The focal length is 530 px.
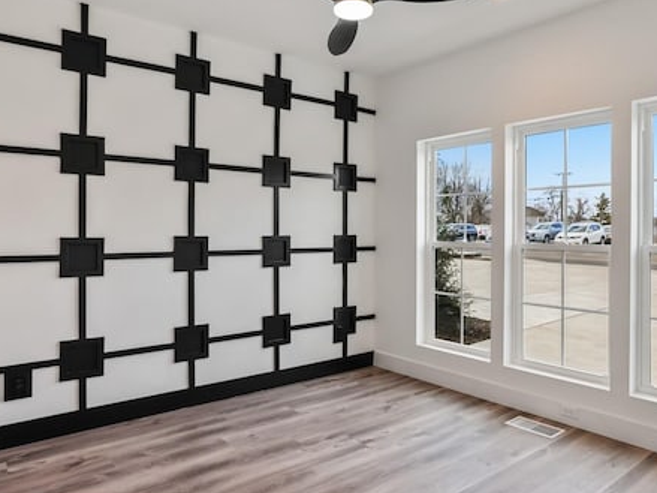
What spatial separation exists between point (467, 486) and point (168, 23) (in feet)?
11.8

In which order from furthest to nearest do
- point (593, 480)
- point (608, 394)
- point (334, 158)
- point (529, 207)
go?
point (334, 158) > point (529, 207) > point (608, 394) > point (593, 480)

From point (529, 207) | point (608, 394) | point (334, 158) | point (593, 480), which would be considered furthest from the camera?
point (334, 158)

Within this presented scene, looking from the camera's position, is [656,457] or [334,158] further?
[334,158]

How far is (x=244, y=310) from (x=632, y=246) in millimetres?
2873

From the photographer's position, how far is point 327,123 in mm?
4793

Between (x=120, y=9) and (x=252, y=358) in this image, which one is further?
(x=252, y=358)

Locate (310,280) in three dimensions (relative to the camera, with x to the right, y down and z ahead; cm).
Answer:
(-15, 30, 475)

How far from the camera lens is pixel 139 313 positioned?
12.7ft

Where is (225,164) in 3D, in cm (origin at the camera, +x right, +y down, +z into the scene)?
(-80, -65, 421)

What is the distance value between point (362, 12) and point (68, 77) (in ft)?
7.13

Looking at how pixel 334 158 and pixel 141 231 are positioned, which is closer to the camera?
pixel 141 231

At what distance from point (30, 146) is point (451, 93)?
309 centimetres

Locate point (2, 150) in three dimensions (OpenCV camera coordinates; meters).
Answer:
(-1.96, -0.58, 3.35)

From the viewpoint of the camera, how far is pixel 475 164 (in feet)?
14.4

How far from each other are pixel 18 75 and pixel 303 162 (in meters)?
2.13

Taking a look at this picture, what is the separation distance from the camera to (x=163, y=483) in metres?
2.94

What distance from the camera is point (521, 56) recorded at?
378 centimetres

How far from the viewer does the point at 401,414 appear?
3.89m

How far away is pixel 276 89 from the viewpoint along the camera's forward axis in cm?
445

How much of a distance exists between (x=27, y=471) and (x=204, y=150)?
7.60 ft

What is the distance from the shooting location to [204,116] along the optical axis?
4097 mm

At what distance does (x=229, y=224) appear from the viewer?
14.0 ft
